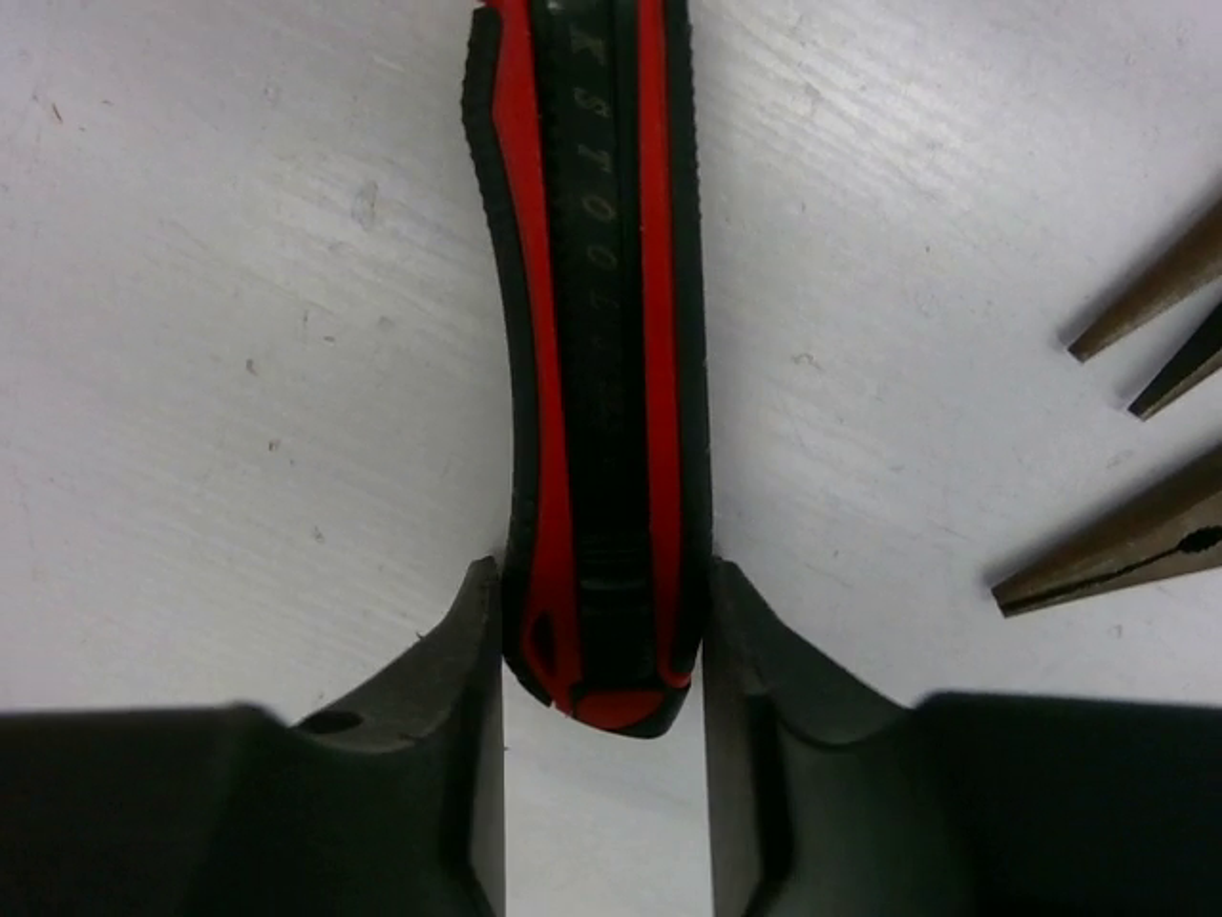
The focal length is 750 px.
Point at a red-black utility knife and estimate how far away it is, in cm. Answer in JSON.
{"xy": [579, 119], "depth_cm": 10.4}
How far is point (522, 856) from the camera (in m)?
0.192
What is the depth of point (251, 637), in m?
0.161
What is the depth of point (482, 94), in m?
0.101
